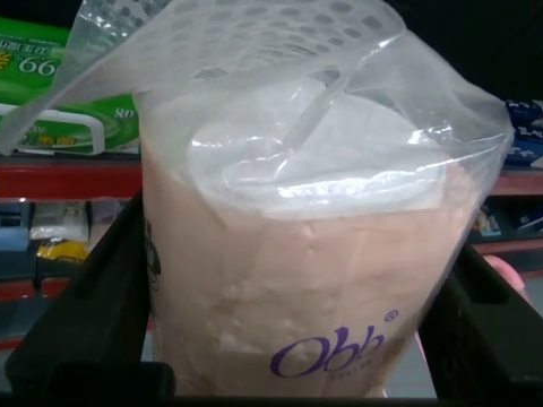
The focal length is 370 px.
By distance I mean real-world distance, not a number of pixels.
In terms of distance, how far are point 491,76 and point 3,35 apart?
93.1cm

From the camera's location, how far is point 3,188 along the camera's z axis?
335 mm

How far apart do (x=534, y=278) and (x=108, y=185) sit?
206.4 cm

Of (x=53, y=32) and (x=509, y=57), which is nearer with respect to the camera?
(x=53, y=32)

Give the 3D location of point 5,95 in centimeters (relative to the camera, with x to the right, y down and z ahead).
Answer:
(-19.4, -7.9, 25.8)

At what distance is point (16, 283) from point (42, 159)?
0.452 metres

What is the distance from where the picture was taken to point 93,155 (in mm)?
344

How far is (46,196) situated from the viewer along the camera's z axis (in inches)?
13.94

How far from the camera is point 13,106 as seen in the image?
0.266 meters

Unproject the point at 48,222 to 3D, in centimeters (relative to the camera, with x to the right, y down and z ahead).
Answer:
(-41.7, 3.5, 66.8)

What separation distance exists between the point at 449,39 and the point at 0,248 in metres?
0.953

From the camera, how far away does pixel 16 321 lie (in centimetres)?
92.2

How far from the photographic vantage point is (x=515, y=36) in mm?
842

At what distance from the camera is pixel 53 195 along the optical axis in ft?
1.167

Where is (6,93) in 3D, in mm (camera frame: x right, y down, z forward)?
(-192, -80, 257)

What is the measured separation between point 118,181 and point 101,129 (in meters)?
0.079

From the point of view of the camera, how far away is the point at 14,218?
642 mm

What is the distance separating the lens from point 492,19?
78.8cm

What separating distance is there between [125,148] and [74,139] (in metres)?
0.050
